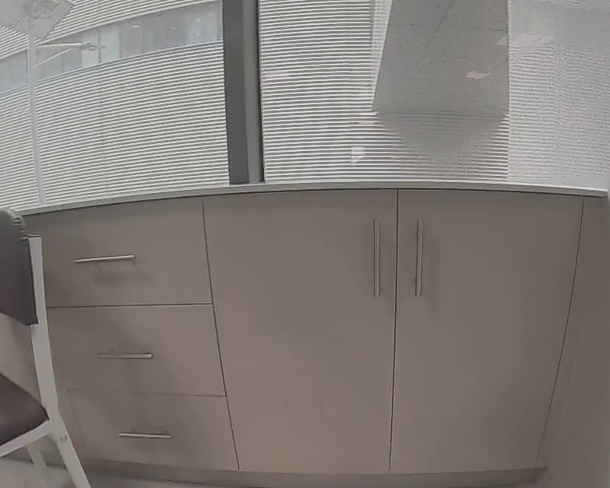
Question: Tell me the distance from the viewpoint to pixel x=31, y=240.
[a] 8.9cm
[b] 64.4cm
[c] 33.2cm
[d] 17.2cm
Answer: [b] 64.4cm

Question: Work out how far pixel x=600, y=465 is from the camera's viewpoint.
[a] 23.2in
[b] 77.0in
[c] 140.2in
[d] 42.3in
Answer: [a] 23.2in

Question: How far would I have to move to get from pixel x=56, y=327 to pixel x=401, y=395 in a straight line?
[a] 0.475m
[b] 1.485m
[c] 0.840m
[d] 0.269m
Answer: [c] 0.840m

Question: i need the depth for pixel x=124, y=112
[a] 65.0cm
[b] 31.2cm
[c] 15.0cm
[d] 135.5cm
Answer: [d] 135.5cm

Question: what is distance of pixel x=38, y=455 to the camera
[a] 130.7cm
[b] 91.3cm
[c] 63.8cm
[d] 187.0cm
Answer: [b] 91.3cm

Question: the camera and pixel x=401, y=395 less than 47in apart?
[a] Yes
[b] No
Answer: [a] Yes

